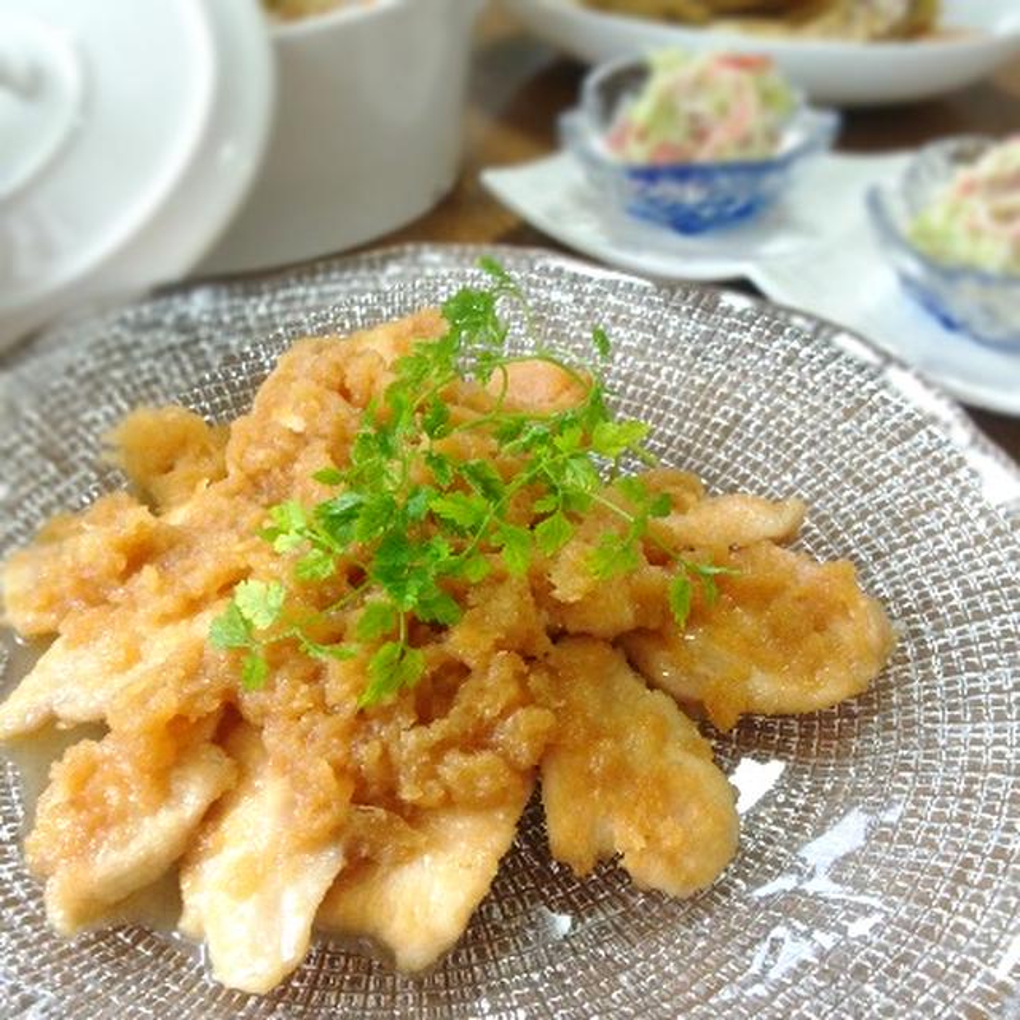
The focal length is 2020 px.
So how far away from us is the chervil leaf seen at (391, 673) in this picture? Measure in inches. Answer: roughly 15.9 in
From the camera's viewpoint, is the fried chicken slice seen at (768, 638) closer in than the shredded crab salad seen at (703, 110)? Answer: yes
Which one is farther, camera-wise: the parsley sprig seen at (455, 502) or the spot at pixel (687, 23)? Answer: the spot at pixel (687, 23)
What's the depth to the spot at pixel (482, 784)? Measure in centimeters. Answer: roughly 40.2 cm
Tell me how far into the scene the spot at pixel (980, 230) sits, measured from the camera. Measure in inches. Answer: roughly 23.2 in
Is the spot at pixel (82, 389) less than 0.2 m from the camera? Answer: no
